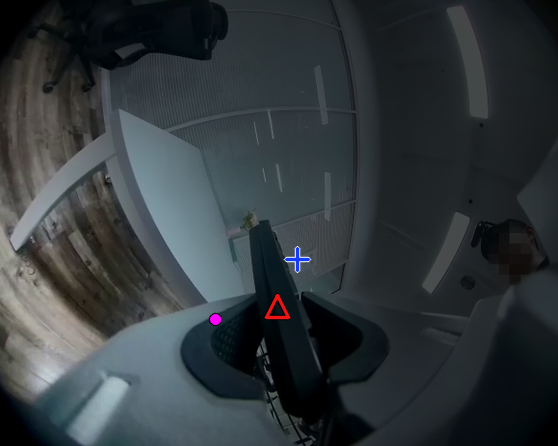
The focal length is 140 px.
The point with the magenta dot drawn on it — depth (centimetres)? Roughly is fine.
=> 5cm
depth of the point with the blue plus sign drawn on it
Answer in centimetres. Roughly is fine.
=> 118cm
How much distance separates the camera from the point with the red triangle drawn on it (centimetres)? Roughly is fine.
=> 5cm
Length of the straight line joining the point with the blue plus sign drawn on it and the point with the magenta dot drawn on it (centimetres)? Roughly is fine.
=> 118cm
